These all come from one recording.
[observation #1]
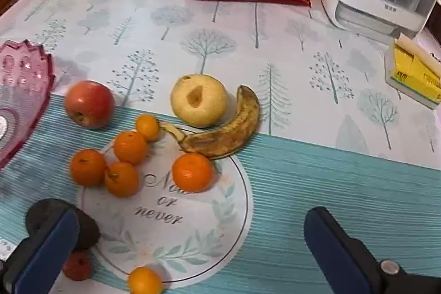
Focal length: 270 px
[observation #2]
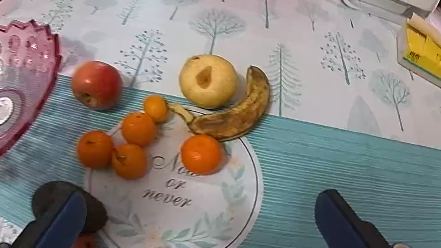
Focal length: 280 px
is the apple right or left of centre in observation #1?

left

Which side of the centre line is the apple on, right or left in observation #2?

left

